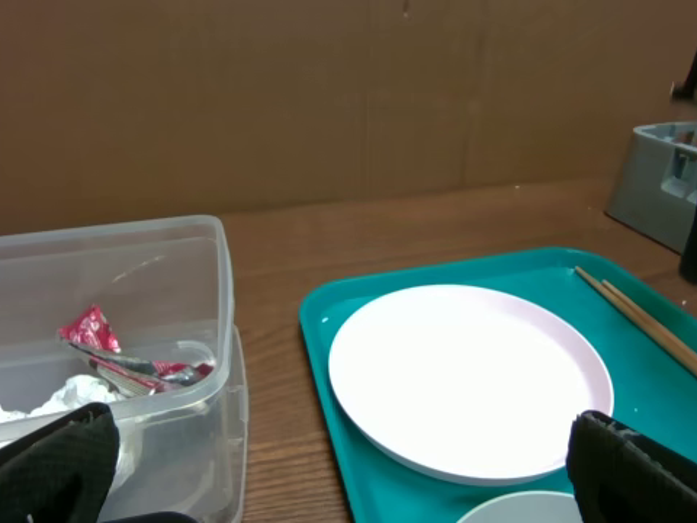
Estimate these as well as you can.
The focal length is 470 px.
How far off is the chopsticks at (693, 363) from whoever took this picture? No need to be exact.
Its depth is about 34 cm.
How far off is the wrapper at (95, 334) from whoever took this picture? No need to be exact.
Its depth is about 33 cm.
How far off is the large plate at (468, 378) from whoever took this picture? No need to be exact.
Its depth is about 33 cm.
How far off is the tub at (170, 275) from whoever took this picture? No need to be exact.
Its depth is about 35 cm.
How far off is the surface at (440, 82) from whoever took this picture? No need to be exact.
Its depth is about 58 cm.
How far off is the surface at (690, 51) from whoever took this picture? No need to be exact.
Its depth is about 64 cm.
